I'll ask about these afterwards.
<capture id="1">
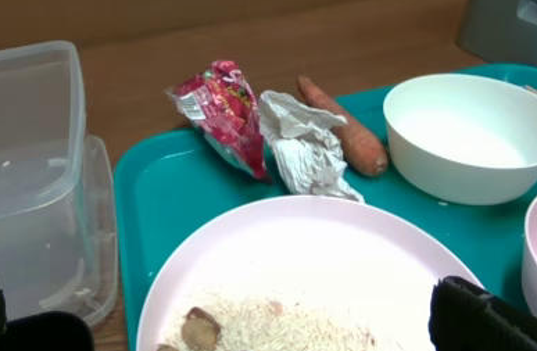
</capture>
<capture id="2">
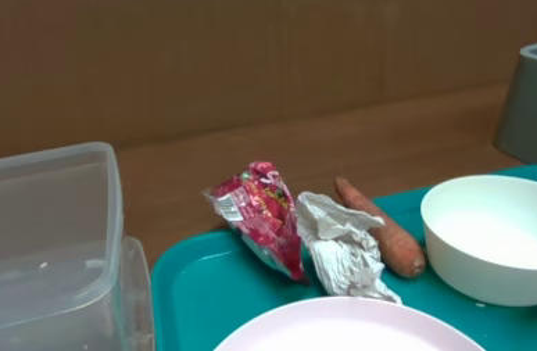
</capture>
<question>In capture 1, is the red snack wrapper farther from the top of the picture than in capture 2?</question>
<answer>no</answer>
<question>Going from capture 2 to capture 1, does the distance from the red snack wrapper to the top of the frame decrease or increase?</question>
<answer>decrease</answer>
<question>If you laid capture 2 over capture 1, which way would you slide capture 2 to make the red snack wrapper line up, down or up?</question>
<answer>up</answer>
